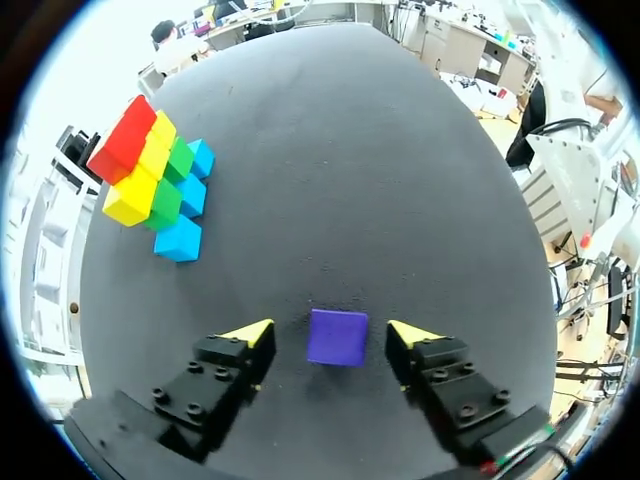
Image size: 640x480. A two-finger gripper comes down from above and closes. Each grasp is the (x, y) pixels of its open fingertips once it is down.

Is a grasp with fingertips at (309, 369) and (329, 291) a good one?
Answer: Yes

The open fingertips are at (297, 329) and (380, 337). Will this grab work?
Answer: Yes

